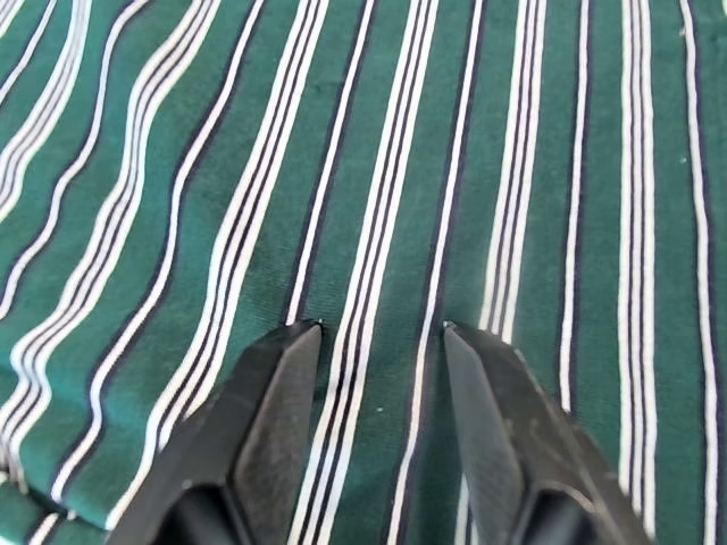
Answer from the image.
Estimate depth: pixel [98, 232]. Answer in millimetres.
112 millimeters

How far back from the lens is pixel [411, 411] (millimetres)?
94 millimeters

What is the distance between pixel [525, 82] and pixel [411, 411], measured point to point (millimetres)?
113 millimeters

